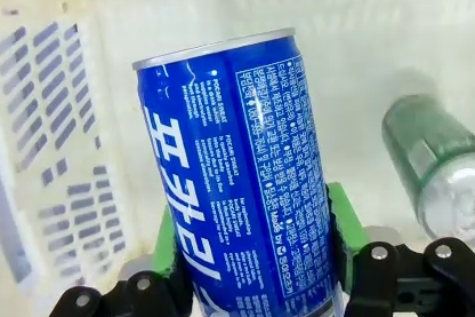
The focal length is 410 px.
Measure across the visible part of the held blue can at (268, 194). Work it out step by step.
Actual span ≈ 4.9 cm
Opposite edges: (172, 215), (324, 183)
Span in the image = sqrt((324 - 172)^2 + (215 - 183)^2) = 155 px
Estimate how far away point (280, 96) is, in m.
0.115
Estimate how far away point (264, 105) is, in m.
0.113
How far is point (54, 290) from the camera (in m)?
0.238
